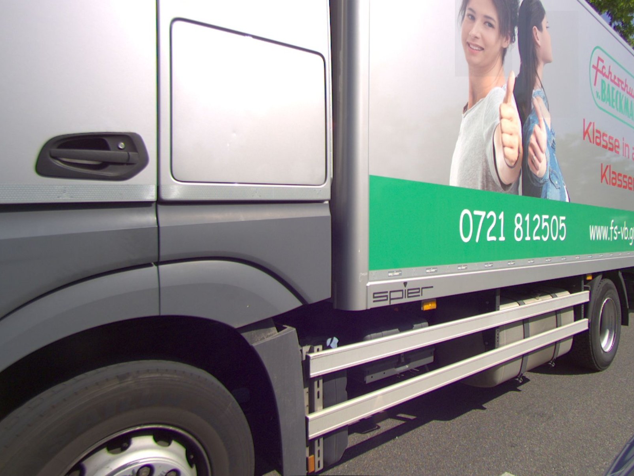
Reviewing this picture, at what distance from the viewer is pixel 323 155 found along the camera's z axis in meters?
1.65

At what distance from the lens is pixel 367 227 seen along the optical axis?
204 cm

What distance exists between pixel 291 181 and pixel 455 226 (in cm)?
115

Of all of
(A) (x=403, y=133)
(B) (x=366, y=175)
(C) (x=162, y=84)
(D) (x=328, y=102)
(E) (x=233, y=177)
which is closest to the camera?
(C) (x=162, y=84)

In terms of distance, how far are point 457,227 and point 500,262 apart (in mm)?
508

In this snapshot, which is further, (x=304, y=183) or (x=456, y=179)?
(x=456, y=179)

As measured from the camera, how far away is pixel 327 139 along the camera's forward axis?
5.50 ft

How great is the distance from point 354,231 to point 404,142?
0.52 meters

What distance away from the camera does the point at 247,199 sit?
1.74 metres

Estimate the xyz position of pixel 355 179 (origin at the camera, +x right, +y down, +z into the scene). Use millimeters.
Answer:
(202, -296, 2057)

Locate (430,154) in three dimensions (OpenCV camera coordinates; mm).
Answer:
(680, -481, 2306)

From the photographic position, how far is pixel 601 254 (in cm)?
401

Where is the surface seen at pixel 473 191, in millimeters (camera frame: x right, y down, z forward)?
(1046, -298, 2576)

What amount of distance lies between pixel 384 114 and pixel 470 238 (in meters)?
1.16

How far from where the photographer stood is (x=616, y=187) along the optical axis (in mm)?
4216

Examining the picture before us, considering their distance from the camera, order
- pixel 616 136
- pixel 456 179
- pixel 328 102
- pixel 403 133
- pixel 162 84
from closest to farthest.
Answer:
pixel 162 84, pixel 328 102, pixel 403 133, pixel 456 179, pixel 616 136

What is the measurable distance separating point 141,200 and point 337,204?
1041 mm

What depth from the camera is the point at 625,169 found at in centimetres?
451

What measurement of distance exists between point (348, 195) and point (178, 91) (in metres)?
0.98

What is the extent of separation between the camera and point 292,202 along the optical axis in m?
1.88

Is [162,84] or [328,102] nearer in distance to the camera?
[162,84]

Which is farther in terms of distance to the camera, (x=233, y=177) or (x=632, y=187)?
(x=632, y=187)

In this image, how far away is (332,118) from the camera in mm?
1667
